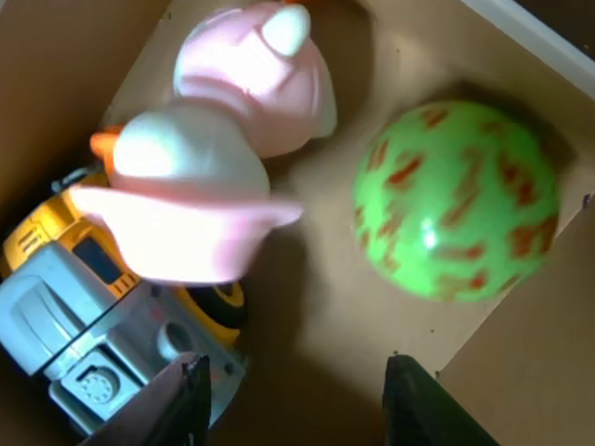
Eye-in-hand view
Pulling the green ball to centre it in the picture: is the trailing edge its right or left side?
Right.
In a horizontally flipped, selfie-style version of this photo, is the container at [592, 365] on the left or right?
Left.
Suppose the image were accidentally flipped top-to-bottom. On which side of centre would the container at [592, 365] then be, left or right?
Right.
